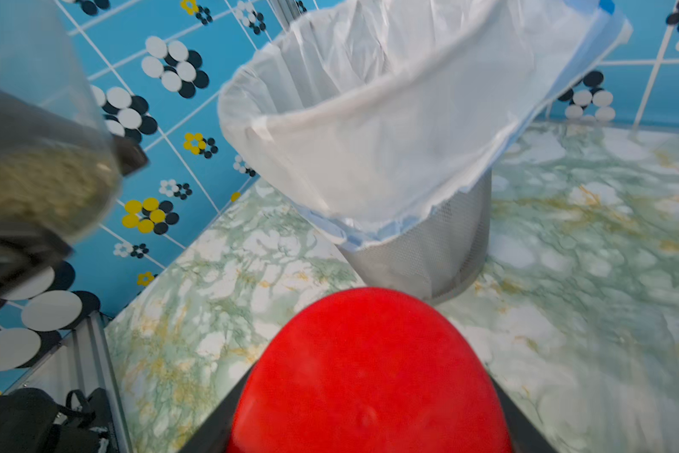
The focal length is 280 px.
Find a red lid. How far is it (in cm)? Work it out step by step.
Position in the image: (368, 392)
Opposite edges: (248, 380), (490, 380)
Span in pixels = 490 - 248 = 242 px
Real span ≈ 5.9 cm
Distance = focal length × real span / span in pixels = 280 × 5.9 / 242 = 6.8 cm
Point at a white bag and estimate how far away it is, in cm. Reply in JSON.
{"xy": [376, 108], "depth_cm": 15.2}
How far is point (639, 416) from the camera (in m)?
0.234
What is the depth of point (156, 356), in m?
0.443
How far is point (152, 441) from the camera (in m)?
0.358
